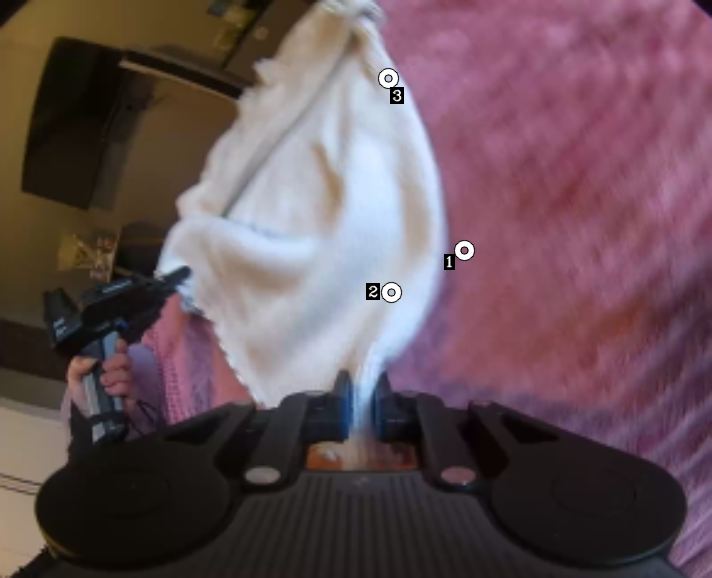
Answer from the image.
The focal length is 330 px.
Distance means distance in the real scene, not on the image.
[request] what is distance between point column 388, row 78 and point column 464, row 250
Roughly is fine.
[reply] 14 cm
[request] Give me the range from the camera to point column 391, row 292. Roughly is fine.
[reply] 15 cm
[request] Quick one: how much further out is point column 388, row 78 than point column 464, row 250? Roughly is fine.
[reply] 5 cm
